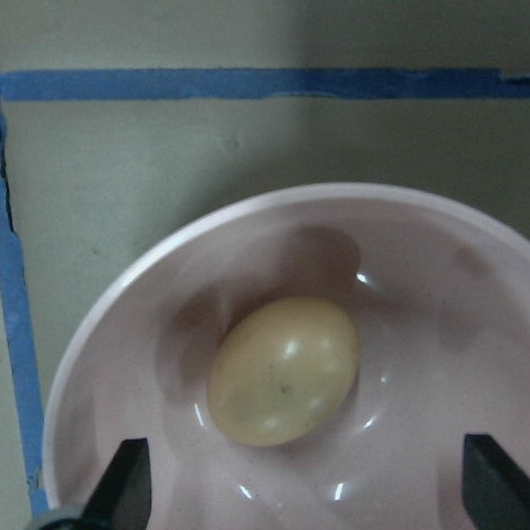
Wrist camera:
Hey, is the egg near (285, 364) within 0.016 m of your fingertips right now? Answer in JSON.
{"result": false}

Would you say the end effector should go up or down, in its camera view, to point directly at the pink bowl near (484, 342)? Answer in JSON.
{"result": "up"}

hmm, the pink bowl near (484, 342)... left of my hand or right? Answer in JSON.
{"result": "right"}

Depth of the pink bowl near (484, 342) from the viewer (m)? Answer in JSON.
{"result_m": 0.165}

